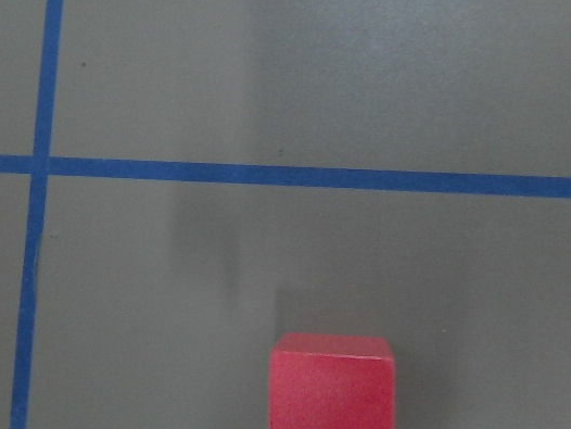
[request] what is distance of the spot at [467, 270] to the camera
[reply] 24.8 centimetres
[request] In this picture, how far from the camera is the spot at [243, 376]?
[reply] 25.8 centimetres
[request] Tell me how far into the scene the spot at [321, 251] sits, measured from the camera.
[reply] 25.8 centimetres
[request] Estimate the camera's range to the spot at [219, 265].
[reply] 26.4 centimetres
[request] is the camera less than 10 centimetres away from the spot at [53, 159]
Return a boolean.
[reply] false
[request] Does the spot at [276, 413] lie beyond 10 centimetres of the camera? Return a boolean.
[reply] true
